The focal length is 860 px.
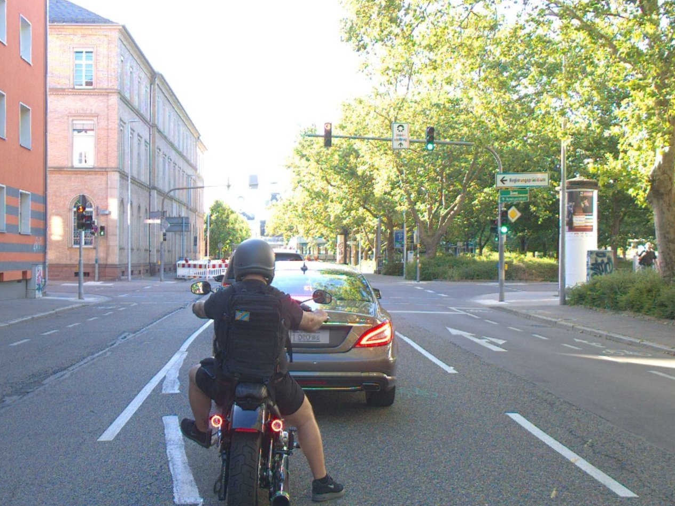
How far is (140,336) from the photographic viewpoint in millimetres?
16483

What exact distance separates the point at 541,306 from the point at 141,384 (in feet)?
58.9

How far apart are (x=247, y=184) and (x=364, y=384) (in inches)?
1744

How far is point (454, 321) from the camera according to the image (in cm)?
2120

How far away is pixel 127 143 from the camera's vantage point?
5082cm

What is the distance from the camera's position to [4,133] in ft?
85.9

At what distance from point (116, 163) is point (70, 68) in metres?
5.64

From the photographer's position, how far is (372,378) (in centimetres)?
791

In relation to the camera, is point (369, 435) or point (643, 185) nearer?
point (369, 435)

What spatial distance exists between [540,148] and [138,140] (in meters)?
24.9

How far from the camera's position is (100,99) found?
47.5 metres

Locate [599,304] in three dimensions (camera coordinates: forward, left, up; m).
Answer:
(24.66, -7.35, -1.37)

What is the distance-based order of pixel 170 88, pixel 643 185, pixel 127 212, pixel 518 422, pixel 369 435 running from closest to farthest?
1. pixel 369 435
2. pixel 518 422
3. pixel 643 185
4. pixel 127 212
5. pixel 170 88

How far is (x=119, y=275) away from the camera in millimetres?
47558

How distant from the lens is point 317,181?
2992 inches

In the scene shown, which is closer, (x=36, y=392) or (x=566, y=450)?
(x=566, y=450)

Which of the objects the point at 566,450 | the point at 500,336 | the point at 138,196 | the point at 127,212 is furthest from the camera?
the point at 138,196

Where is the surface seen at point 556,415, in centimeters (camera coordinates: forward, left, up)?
(856, -214, -151)

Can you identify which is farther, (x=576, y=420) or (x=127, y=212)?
(x=127, y=212)

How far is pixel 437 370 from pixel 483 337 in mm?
5280

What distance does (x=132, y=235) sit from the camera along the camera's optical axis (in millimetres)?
53120

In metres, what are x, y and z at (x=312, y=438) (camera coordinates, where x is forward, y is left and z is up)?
(4.84, 0.14, -0.99)

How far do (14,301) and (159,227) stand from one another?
3620 centimetres
